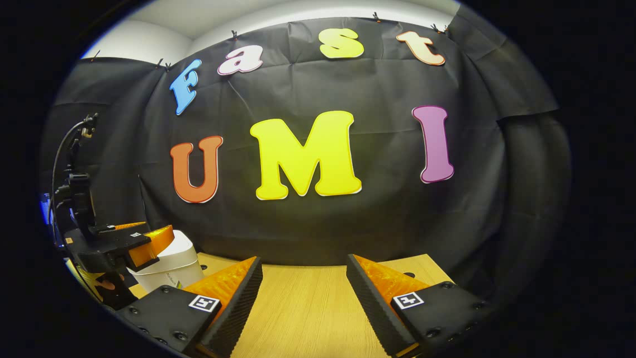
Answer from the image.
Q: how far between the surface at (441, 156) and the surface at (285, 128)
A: 0.560m
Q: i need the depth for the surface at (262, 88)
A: 0.602m
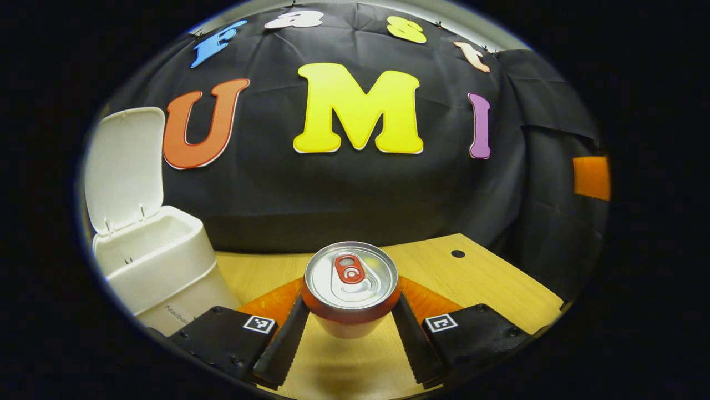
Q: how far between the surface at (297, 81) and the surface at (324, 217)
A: 0.413m
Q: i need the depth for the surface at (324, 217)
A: 0.449m
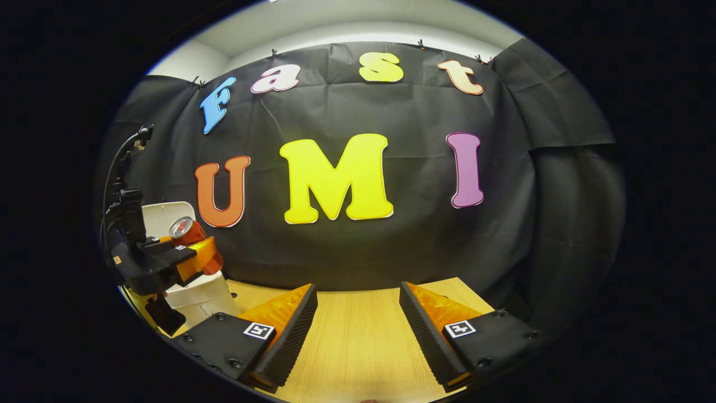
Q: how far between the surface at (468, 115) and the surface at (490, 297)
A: 0.997m
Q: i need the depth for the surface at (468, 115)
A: 0.531m
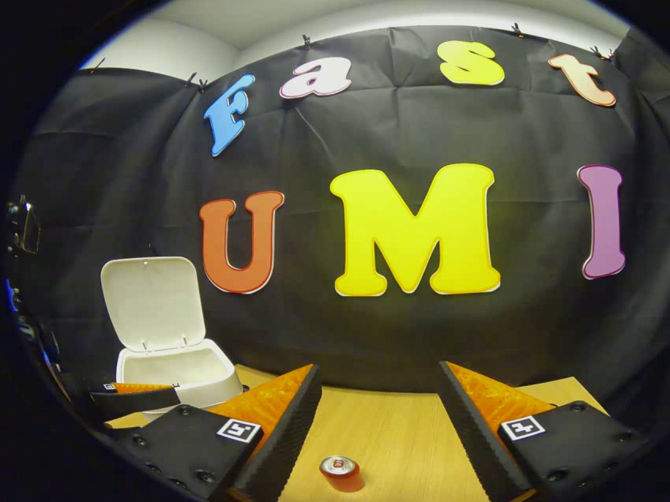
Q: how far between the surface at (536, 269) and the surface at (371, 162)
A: 0.450m
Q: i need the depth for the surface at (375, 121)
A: 0.549m
